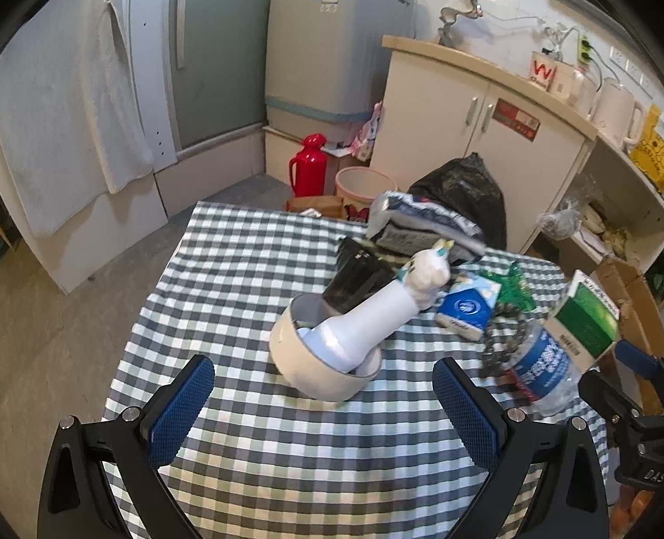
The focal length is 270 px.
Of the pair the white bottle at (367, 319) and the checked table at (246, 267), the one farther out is the checked table.
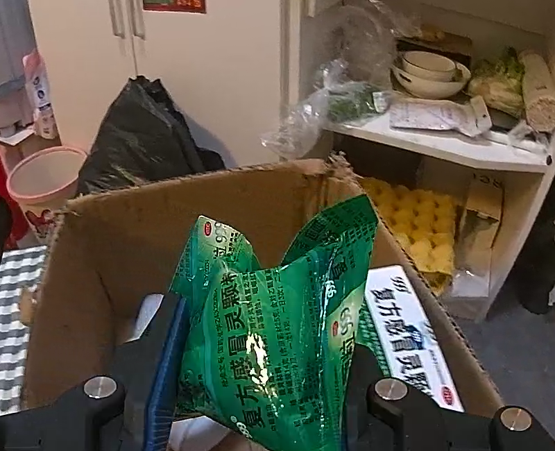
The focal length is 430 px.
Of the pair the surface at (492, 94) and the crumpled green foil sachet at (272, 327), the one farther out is the surface at (492, 94).
